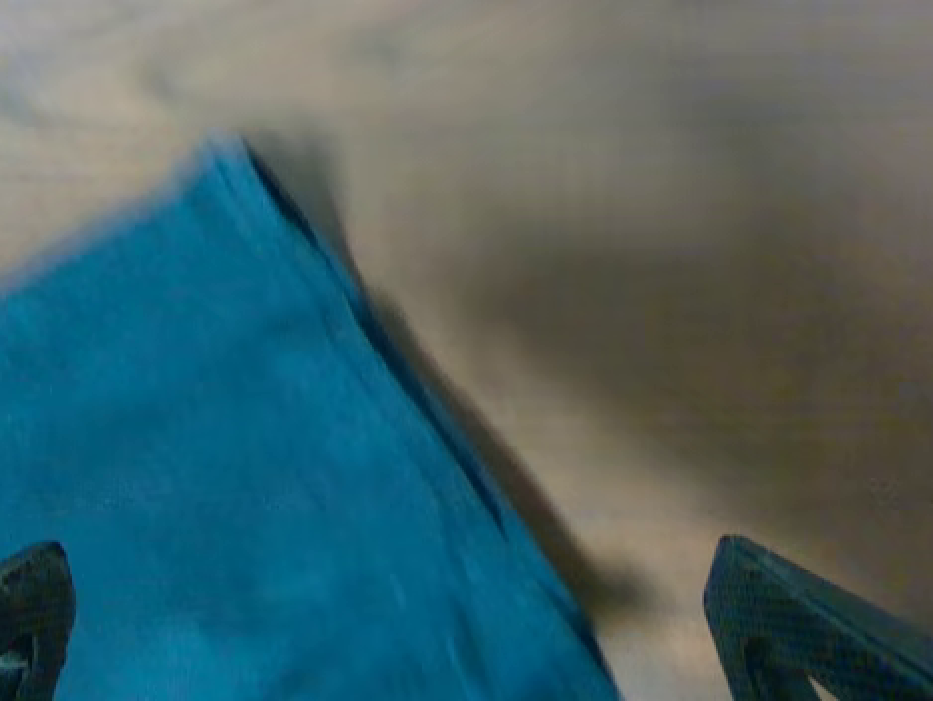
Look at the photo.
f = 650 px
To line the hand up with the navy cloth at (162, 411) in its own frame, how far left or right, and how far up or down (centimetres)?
Shift 9.0 cm to the left and 5.7 cm down.
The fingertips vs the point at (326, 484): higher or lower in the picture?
The fingertips are lower in the picture.
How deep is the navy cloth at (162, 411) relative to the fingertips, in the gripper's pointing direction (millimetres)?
Estimated 155 mm.
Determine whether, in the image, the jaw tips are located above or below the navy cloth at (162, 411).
The jaw tips appear below the navy cloth at (162, 411) in the image.
